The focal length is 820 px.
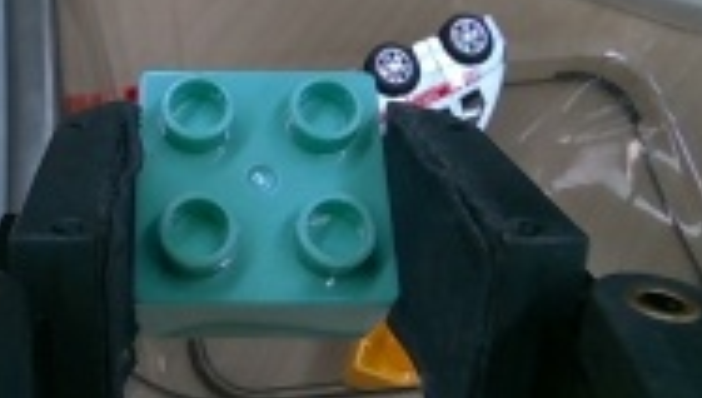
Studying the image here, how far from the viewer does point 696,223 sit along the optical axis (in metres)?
0.308

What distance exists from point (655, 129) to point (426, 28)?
8.9 centimetres

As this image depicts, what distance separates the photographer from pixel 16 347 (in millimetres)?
61

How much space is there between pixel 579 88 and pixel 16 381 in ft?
0.952

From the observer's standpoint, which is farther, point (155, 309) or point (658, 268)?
point (658, 268)

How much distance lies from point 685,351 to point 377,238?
1.51 inches

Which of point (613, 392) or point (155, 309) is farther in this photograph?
point (155, 309)

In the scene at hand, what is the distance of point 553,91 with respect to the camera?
1.049 feet

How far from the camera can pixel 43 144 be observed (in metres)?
0.138

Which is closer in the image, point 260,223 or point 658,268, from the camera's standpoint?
point 260,223

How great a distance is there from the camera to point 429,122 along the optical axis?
0.334 ft

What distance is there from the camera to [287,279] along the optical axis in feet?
0.318

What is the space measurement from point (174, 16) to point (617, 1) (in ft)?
0.573

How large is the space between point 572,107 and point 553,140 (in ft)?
0.056

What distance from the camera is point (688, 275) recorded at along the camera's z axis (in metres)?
0.299

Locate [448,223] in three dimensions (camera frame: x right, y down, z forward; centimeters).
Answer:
(0.9, 0.2, 8.6)

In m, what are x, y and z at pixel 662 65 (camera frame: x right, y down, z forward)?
(0.116, -0.052, 0.335)

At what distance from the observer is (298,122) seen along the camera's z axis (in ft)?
0.339

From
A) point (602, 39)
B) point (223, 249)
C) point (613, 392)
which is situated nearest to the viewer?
point (613, 392)

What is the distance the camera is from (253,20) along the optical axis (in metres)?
0.312

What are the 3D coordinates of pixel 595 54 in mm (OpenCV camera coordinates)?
(91, -56, 333)

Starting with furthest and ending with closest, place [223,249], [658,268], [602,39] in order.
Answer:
[602,39]
[658,268]
[223,249]

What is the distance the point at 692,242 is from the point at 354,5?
145mm
